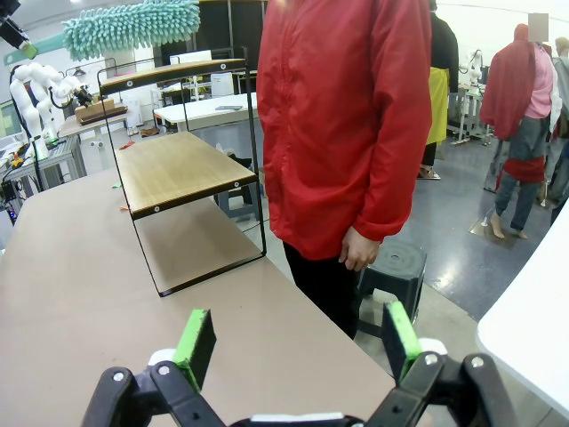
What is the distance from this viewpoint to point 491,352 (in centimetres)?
36.3

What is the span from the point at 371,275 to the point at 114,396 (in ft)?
4.082

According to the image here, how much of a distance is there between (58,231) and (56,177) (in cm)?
226.2

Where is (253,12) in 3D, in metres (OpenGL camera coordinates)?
(-0.815, 5.409, -7.004)

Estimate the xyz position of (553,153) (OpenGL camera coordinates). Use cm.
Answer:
(232.6, 59.1, -202.5)

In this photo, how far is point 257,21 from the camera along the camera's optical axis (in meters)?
7.147

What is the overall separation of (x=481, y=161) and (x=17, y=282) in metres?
4.206

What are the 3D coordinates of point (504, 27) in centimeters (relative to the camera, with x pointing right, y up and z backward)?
(388.6, 344.6, -392.8)

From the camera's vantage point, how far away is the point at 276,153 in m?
0.754

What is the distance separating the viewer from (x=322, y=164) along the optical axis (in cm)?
64.5

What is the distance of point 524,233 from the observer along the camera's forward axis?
1972mm

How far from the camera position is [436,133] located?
212.4 cm

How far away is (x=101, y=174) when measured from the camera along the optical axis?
1041 millimetres

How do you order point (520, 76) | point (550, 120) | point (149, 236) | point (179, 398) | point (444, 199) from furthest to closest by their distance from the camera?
point (444, 199) → point (550, 120) → point (520, 76) → point (149, 236) → point (179, 398)

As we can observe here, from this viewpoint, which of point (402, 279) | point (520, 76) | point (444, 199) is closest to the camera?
point (402, 279)

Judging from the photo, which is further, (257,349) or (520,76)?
(520,76)

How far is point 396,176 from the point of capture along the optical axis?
54.8 centimetres

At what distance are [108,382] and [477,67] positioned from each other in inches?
214.95

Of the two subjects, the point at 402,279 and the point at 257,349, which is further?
the point at 402,279

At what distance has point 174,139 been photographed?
0.736 metres

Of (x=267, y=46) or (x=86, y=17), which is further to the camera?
(x=267, y=46)

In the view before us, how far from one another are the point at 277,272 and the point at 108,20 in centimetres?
58.2

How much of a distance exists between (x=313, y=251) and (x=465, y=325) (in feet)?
3.738
